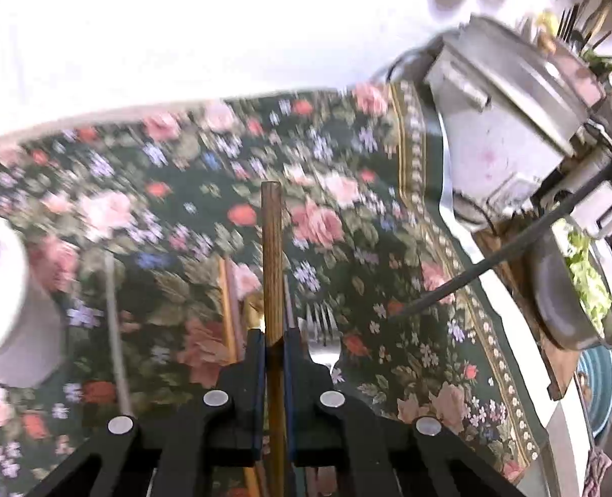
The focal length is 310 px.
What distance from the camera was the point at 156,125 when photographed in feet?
1.007

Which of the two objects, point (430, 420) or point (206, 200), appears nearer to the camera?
point (430, 420)

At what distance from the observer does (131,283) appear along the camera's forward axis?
21.8 cm

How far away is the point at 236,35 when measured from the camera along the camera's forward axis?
0.924 feet

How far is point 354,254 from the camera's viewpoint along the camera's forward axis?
1.027 ft

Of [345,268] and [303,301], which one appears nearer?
[303,301]

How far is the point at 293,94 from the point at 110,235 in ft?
0.871

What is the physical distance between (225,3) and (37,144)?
0.257m

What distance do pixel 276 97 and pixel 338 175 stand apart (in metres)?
0.125

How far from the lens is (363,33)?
1.128ft

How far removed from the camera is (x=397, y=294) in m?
0.303

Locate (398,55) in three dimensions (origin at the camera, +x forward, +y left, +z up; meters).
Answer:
(0.400, -0.150, 0.300)

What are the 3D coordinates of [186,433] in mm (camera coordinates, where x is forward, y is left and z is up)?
(61, 28, -45)

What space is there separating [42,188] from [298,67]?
338 millimetres

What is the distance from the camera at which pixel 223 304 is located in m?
0.238

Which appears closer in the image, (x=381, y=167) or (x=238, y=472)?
(x=238, y=472)

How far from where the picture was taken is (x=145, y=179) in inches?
10.89

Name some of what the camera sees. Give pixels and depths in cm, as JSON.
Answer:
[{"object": "white stick", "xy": [116, 324], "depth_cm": 19.6}, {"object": "steel fork", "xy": [322, 327], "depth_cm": 24.9}, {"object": "gold spoon", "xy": [253, 312], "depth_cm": 24.2}, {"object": "brown wooden chopstick", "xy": [272, 249], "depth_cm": 12.1}]
